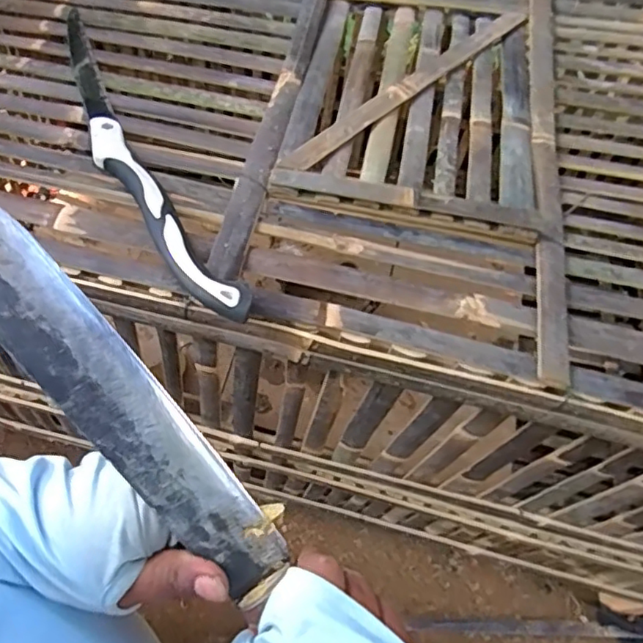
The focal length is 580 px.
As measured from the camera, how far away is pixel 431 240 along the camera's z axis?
0.675m

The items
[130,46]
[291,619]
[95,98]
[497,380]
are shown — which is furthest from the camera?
[130,46]

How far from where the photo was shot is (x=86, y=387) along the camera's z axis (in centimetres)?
26.9

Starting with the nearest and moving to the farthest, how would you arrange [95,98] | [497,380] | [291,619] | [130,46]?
[291,619]
[497,380]
[95,98]
[130,46]

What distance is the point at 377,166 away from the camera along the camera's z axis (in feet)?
2.308

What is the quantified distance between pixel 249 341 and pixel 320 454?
326 millimetres

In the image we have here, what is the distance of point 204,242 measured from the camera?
0.623 metres

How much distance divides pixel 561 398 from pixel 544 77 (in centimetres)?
47.0

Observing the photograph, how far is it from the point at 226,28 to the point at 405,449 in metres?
0.646

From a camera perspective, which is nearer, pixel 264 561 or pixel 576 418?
pixel 264 561

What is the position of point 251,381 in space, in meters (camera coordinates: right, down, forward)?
(-0.093, 0.074, 0.723)

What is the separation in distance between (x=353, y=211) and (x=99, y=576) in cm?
49.1

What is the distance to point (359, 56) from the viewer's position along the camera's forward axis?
2.747 ft

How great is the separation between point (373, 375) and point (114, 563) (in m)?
0.391

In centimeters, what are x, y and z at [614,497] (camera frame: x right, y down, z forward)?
(34.4, 21.4, 80.7)

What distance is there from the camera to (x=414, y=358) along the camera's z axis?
0.605m

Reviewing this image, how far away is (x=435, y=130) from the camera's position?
0.762 metres

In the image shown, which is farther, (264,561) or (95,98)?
(95,98)

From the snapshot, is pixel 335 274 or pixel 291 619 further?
pixel 335 274

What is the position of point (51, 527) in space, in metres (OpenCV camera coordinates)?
(-0.143, 0.109, 0.287)

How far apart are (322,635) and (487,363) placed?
0.386 metres

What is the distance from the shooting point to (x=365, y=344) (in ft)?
1.975

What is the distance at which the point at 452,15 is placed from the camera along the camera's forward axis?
0.919m
